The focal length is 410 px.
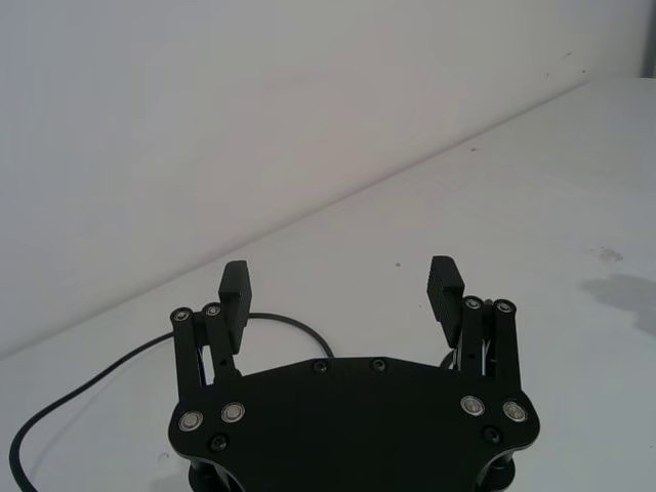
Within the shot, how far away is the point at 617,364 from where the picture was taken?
287mm

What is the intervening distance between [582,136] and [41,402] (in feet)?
2.45

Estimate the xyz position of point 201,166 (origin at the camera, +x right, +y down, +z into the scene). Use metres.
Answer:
(-0.134, -0.086, 0.428)

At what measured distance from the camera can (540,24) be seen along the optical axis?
65.9 centimetres

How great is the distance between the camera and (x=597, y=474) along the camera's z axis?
0.772ft

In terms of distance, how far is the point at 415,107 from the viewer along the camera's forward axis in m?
0.58

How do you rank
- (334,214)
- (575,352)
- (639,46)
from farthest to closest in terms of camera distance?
(639,46), (334,214), (575,352)

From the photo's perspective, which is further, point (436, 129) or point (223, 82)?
point (436, 129)

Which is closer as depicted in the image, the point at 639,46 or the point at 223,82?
the point at 223,82

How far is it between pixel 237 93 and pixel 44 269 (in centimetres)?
25.7

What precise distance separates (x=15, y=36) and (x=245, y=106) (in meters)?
0.20

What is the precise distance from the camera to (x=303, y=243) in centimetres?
50.8

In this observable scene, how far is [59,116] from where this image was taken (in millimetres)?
341

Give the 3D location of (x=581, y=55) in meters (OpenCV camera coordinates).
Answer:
(0.482, -0.364, 0.756)

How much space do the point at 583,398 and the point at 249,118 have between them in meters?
0.39

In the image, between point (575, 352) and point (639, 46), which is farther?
point (639, 46)

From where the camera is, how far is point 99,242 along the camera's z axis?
399 mm

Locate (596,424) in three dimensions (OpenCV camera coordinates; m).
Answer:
(0.173, 0.114, 0.257)

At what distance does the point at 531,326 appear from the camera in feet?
1.09

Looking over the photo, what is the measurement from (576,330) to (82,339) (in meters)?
0.46

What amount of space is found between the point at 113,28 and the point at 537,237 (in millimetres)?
450

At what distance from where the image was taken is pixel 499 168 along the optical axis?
1.878 feet

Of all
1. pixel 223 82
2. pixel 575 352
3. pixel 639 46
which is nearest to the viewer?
pixel 575 352
